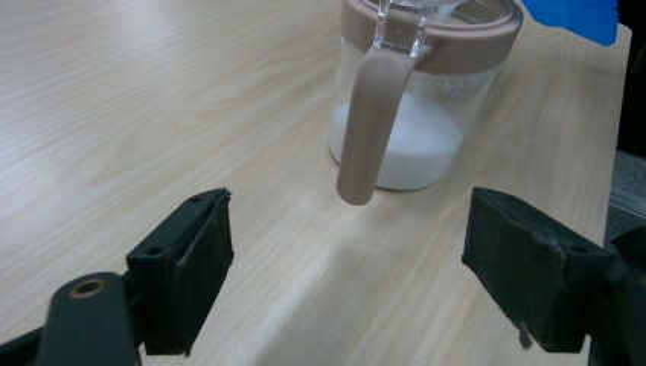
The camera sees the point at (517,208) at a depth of 8.0cm.
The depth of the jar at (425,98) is 14.7cm.
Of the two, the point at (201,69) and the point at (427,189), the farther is the point at (201,69).
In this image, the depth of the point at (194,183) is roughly 18.6cm.
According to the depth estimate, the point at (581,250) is 6.3cm from the camera.
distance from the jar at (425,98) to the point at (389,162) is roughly 4.0cm
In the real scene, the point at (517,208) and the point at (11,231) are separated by 21.3cm, point to point.
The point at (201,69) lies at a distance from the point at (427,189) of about 20.0cm.
